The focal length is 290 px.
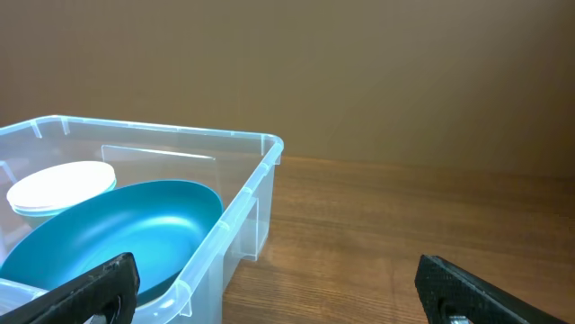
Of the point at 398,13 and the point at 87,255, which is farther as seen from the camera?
the point at 398,13

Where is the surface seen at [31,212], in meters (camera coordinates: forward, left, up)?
(0.339, 0.297, -0.061)

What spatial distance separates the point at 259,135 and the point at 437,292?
1.035 feet

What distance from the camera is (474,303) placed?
2.71 inches

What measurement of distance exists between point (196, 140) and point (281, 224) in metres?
0.173

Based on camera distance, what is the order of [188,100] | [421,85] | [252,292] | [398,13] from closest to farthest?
[252,292], [398,13], [421,85], [188,100]

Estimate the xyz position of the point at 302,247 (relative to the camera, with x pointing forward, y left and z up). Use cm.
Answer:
(39.0, -2.3, -11.6)

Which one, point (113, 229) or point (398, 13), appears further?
point (398, 13)

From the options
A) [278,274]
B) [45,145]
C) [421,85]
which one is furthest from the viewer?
[421,85]

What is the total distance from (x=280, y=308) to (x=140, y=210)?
0.216 meters

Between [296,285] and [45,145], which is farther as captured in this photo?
[45,145]

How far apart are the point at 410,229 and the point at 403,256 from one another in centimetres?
6.2

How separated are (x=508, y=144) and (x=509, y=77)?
0.132 meters

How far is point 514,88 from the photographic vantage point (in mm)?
519

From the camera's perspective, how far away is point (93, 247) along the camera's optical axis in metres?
0.337

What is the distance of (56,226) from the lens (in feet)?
1.043

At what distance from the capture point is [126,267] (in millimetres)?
86

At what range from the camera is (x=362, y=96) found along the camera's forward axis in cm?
57.4

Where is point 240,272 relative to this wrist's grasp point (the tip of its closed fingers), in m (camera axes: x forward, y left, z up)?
(0.257, 0.054, -0.100)

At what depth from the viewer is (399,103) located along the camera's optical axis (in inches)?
22.35

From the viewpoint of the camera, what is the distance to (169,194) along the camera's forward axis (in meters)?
0.380

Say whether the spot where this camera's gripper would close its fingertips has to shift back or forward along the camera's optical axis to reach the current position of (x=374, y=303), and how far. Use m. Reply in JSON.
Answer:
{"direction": "forward", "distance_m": 0.216}

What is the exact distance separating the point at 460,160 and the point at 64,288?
672 mm

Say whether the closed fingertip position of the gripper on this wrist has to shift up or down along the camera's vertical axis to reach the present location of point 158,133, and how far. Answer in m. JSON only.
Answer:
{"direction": "up", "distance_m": 0.073}

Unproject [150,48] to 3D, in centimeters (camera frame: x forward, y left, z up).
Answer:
(60.5, 28.1, 23.5)

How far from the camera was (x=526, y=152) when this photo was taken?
56.5 centimetres

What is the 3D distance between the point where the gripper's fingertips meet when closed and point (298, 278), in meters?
0.270
